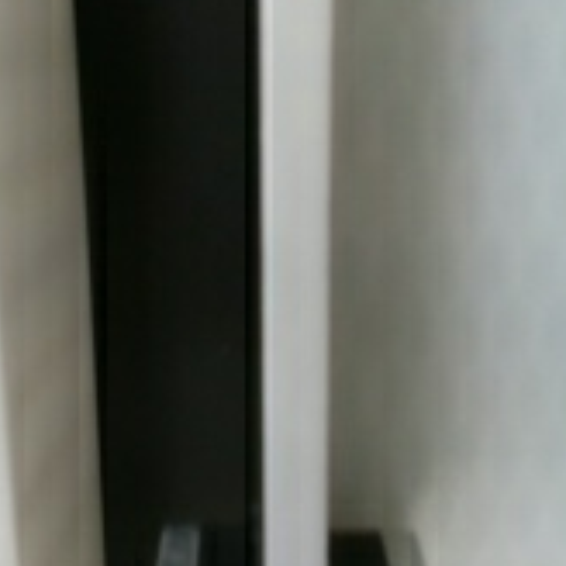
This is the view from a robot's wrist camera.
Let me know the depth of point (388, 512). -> 0.083 meters
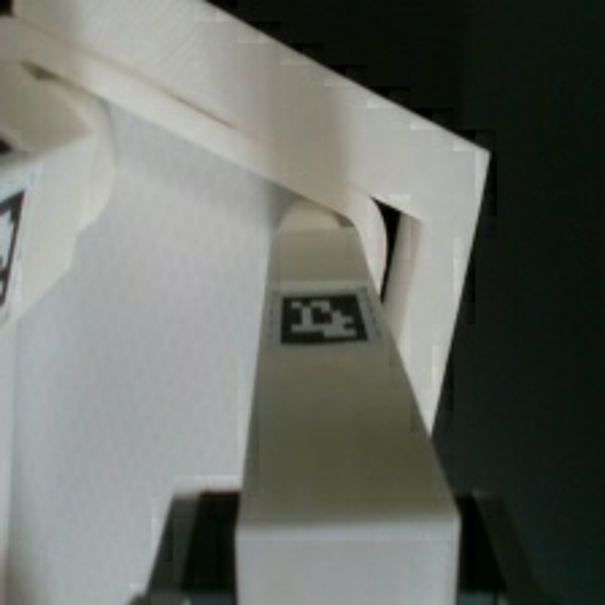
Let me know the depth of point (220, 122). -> 0.155 meters
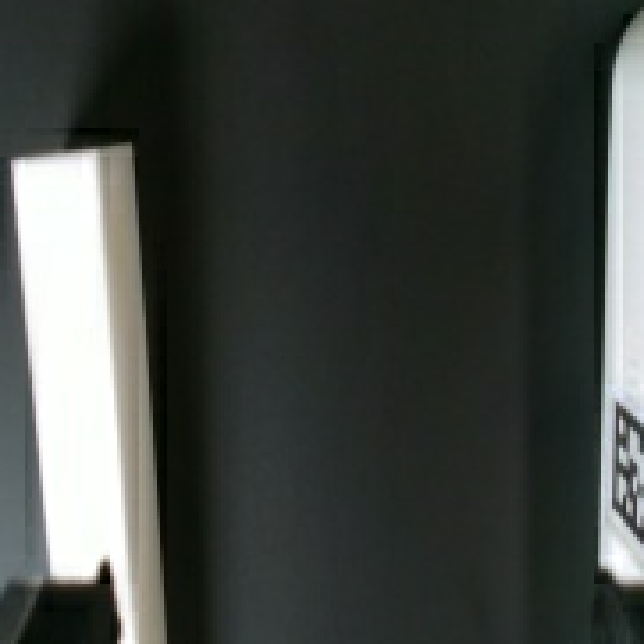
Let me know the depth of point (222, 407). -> 0.172 meters
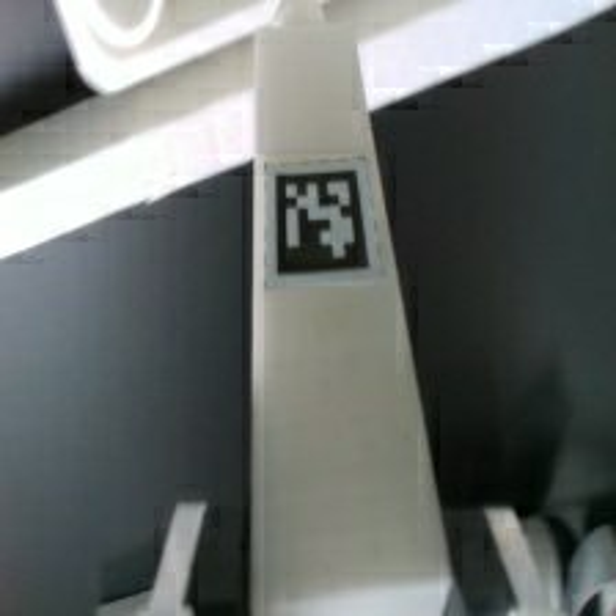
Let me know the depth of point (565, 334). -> 0.342 meters
